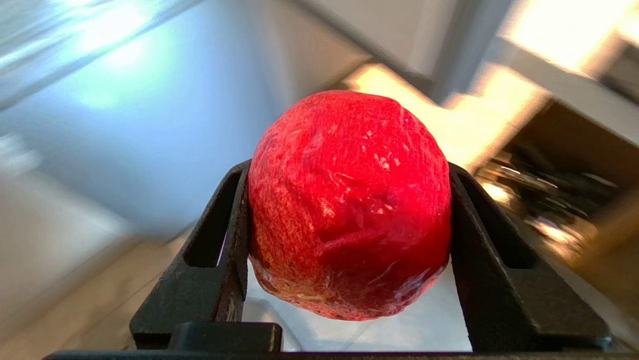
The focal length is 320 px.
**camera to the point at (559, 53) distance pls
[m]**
0.388 meters.

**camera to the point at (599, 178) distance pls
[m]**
1.124 meters.

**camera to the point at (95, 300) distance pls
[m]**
1.129 meters.

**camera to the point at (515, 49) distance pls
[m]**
0.404 meters.

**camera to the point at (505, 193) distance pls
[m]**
1.221 meters.

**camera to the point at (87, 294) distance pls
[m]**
1.139 meters.

